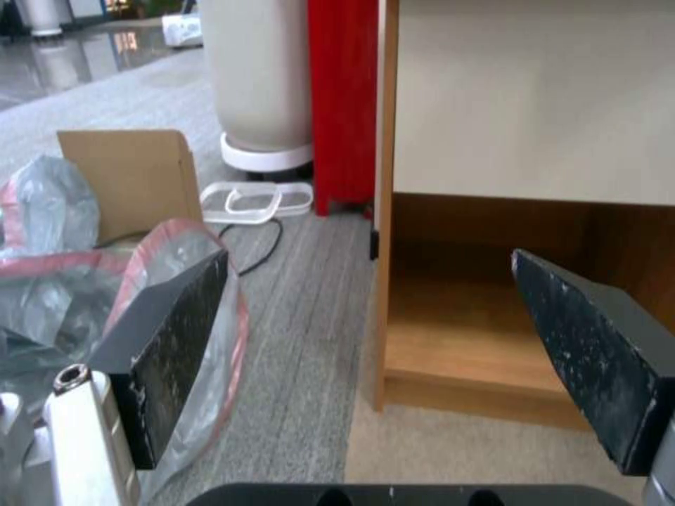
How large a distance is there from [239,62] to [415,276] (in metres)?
0.653

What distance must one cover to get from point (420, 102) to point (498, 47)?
0.075 m

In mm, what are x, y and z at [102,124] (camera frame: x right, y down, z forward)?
(-1209, -494, 1752)

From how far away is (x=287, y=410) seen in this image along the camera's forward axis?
0.537 meters

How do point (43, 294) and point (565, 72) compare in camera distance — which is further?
point (43, 294)

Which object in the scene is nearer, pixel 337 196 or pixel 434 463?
pixel 434 463

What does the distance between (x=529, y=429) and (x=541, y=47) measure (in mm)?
394

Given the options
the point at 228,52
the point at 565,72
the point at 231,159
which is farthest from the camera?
the point at 231,159

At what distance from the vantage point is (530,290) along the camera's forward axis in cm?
11.1

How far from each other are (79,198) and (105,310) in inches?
12.20

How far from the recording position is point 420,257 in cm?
68.4

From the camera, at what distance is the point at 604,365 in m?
0.082

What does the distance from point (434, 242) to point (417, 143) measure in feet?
1.286

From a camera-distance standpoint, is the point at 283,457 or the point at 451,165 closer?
the point at 451,165

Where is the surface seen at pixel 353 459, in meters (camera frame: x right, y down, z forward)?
(0.022, 0.216, 0.475)

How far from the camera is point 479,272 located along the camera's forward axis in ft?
2.109

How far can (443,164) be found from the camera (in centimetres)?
36.0

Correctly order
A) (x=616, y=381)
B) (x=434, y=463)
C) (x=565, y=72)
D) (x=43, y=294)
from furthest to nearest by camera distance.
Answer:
(x=43, y=294) > (x=434, y=463) > (x=565, y=72) > (x=616, y=381)

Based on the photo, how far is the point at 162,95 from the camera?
2098mm

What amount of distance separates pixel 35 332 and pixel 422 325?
60.7 centimetres

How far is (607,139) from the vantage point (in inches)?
12.78

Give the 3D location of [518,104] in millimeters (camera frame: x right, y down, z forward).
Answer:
(172, -106, 325)

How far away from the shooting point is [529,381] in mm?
470
